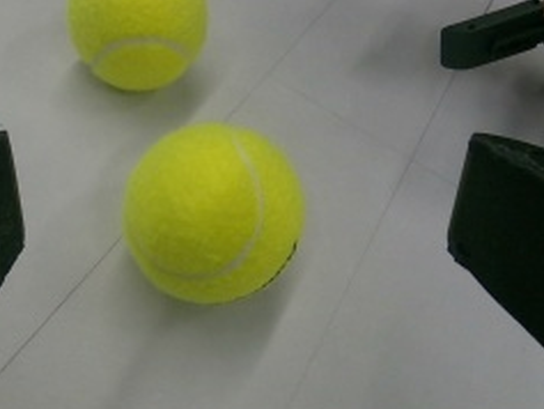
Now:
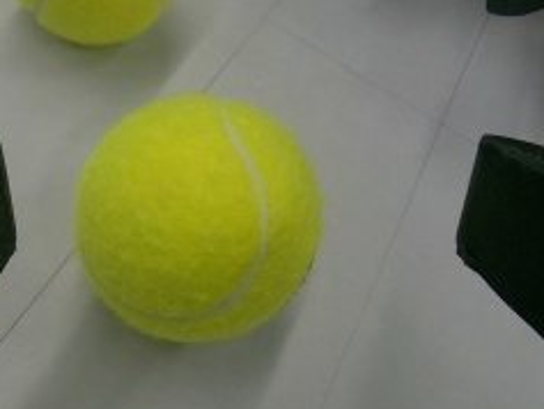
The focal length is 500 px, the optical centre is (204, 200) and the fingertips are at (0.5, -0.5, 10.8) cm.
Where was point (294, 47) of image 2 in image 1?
[291, 96]
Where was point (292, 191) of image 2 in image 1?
[281, 187]
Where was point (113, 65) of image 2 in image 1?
[148, 106]
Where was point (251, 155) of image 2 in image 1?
[251, 161]
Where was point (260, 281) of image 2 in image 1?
[256, 249]
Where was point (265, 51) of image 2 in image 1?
[267, 99]
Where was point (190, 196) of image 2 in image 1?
[209, 186]
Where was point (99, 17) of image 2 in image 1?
[140, 70]
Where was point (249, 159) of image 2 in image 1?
[249, 164]
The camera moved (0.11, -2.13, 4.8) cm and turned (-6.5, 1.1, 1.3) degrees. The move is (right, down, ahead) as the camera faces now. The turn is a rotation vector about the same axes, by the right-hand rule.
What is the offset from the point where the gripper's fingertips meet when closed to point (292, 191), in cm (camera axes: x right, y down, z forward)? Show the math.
In image 1: (281, 187)
Lens distortion: small
Without the rotation = (281, 187) rotated by (6.5, -1.1, -1.3) degrees = (271, 128)
Disparity in y = 128 - 191 = -63 px
Pixels from centre = 128 - 200 = -72 px
Depth = (focal length * move down - pixels from centre * move ahead) / disparity = (500 * (-2.13) - (-72) * 4.8) / (-63) = (-1065 - (-345.6)) / (-63) = -719.4 / (-63) = 11.4 cm
Right of the camera = (x - centre x) * depth / focal length = (292 - 204) * 11.4 / 500 = 2.0 cm
Down from the camera = (y - centre y) * depth / focal length = (191 - 200) * 11.4 / 500 = -0.2 cm
Offset = (right, down, depth) - fingertips = (2.0, -0.2, 11.4) - (0.5, -0.5, 10.8) = (1.5, 0.3, 0.6) cm
Is that point where the fingertips would close? yes
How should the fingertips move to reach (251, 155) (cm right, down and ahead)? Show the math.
In image 1: (251, 161)
Lens distortion: small
Without the rotation = (251, 161) rotated by (6.5, -1.1, -1.3) degrees = (240, 102)
Disparity in y = 102 - 155 = -53 px
Pixels from centre = 102 - 200 = -98 px
Depth = (focal length * move down - pixels from centre * move ahead) / disparity = (500 * (-2.13) - (-98) * 4.8) / (-53) = (-1065 - (-470.4)) / (-53) = -594.6 / (-53) = 11.2 cm
Right of the camera = (x - centre x) * depth / focal length = (251 - 204) * 11.2 / 500 = 1.1 cm
Down from the camera = (y - centre y) * depth / focal length = (155 - 200) * 11.2 / 500 = -1.0 cm
Offset = (right, down, depth) - fingertips = (1.1, -1.0, 11.2) - (0.5, -0.5, 10.8) = (0.6, -0.5, 0.4) cm
Is that point where the fingertips would close? yes
